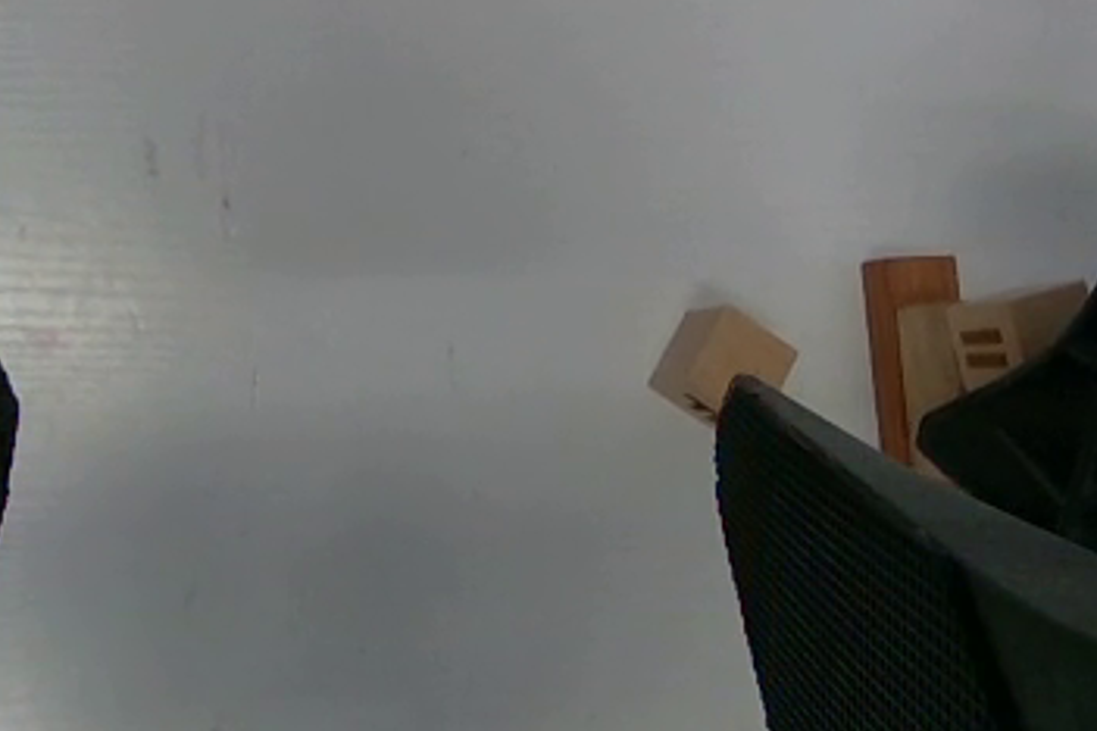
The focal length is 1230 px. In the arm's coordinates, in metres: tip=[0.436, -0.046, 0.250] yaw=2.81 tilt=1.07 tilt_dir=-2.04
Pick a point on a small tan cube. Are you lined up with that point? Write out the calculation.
Small tan cube: at (717, 348)
Going straight down, the gripper lands at: (210, 426)
Offset right in the image ≈ 0.157 m
Offset up in the image ≈ 0.027 m
Image right, in the arm's axes = (cos(yaw), sin(yaw)) = (cos(2.81), sin(2.81)) = (-0.946, 0.326)
Image up, in the arm's axes = (-sin(yaw), cos(yaw)) = (-0.326, -0.946)
Move = offset right × image right + offset up × image up = 0.157 × (-0.946, 0.326) + 0.027 × (-0.326, -0.946) = (-0.157, 0.026) m
Goal = tip + move = (0.436, -0.046) + (-0.157, 0.026) = (0.279, -0.020) m
Distance to move = √((-0.157)² + 0.026²) = 0.159 m
Lined up (within 0.02 m)? 0.159 ≥ 0.02, so no
